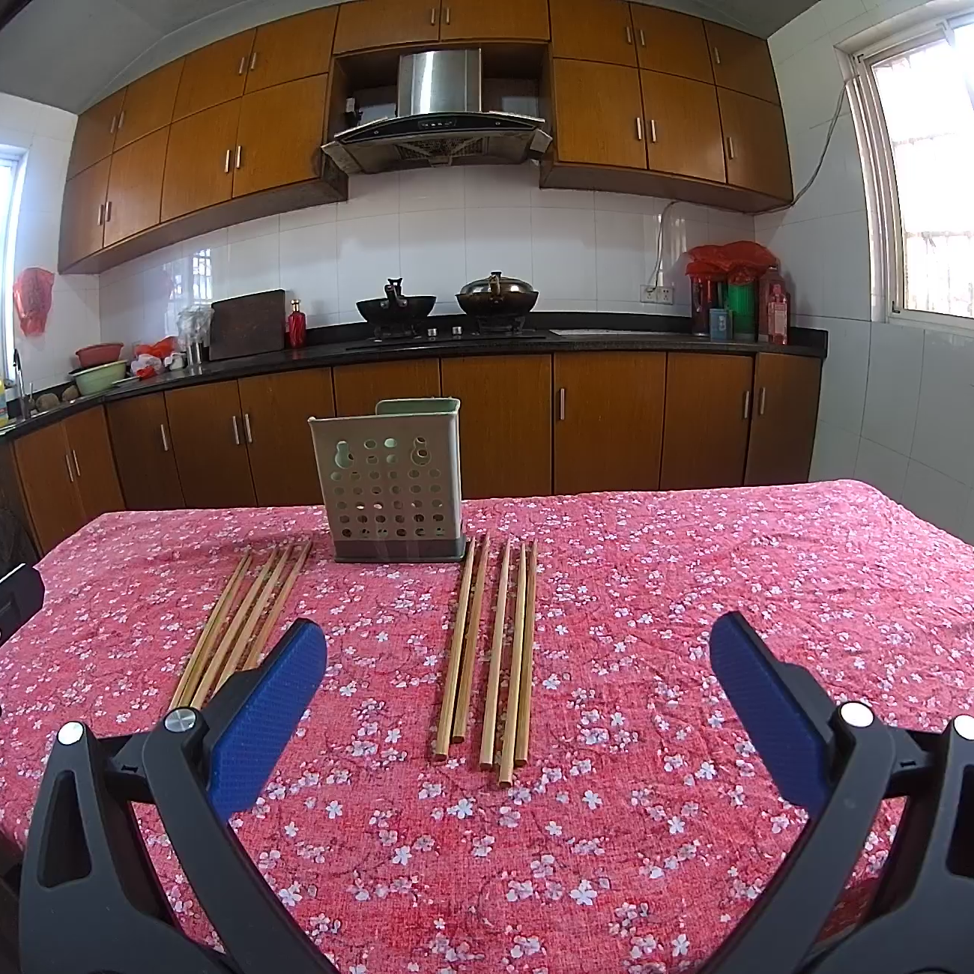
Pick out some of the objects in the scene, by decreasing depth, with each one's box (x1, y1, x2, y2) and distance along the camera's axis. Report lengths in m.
1. red bottle: [286, 299, 306, 348], 1.792 m
2. dark cutting board: [209, 289, 286, 361], 1.781 m
3. green bucket: [727, 282, 757, 341], 1.768 m
4. red plastic bag: [686, 241, 778, 285], 1.713 m
5. gas stove: [346, 325, 551, 349], 1.618 m
6. black wok: [457, 291, 539, 317], 1.605 m
7. black wok: [357, 279, 436, 326], 1.523 m
8. range hood: [322, 49, 551, 175], 1.253 m
9. wooden chopstick: [169, 549, 252, 710], 0.264 m
10. wooden chopstick: [433, 538, 477, 759], 0.221 m
11. wooden chopstick: [498, 544, 527, 786], 0.213 m

